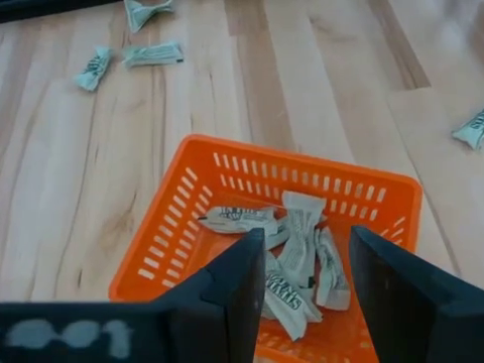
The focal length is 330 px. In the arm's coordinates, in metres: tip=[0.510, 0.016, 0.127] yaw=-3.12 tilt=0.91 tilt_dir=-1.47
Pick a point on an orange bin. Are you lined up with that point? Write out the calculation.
Orange bin: at (257, 202)
Going straight down, the gripper lands at: (315, 306)
Offset right in the picture ≈ -0.040 m
Offset up in the picture ≈ 0.080 m
Picture right, in the arm's axes = (cos(yaw), sin(yaw)) = (cos(-3.12), sin(-3.12)) = (-1.000, -0.022)
Picture up, in the arm's axes = (-sin(yaw), cos(yaw)) = (0.022, -1.000)
Move = offset right × picture right + offset up × picture up = -0.040 × (-1.000, -0.022) + 0.080 × (0.022, -1.000) = (0.042, -0.079) m
Target = tip + move = (0.510, 0.016) + (0.042, -0.079) = (0.552, -0.063) m
Length of the move = √(0.042² + (-0.079)²) = 0.089 m
Lined up (within 0.02 m)? 0.089 ≥ 0.02, so no
